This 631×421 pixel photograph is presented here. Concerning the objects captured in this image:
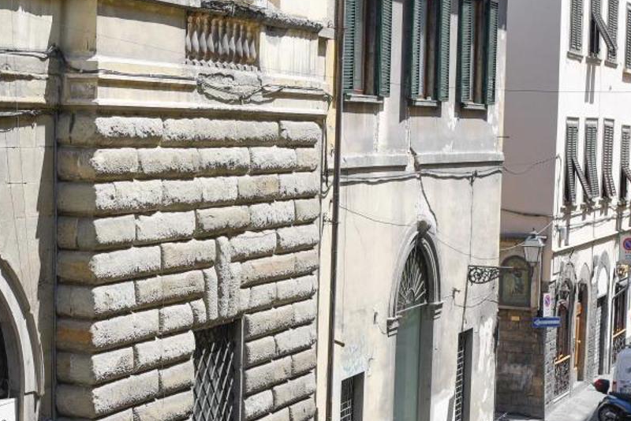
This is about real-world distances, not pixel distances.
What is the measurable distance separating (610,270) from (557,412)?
7315 mm

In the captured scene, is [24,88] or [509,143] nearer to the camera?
[24,88]

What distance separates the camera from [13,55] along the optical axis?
497 inches

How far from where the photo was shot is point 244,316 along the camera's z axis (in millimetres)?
16155

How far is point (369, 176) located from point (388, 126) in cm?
114

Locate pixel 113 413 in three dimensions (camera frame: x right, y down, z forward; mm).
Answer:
(-1758, 1767, 13643)

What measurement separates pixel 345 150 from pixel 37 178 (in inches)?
309

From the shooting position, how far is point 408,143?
2289cm

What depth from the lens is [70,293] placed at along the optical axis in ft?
43.7

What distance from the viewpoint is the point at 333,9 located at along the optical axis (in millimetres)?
19428

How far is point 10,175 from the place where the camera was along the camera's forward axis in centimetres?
1270

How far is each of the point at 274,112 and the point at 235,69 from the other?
3.13ft

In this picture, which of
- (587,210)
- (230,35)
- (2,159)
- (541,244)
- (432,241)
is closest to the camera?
(2,159)

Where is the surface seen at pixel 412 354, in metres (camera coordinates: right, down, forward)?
(1.47, 2.20, 24.24)

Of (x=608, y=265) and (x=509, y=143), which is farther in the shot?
(x=608, y=265)

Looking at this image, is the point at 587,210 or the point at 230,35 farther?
the point at 587,210

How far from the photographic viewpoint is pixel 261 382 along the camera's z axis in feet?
54.5

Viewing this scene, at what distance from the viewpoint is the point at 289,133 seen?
660 inches

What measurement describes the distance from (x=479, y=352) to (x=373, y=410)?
5870 mm

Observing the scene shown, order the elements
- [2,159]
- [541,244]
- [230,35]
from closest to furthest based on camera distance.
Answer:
[2,159] < [230,35] < [541,244]

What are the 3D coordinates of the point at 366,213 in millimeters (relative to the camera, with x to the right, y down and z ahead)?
(670, 38, 21107)

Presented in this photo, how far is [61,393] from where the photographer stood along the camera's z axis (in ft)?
44.0

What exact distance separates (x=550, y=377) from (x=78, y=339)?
810 inches
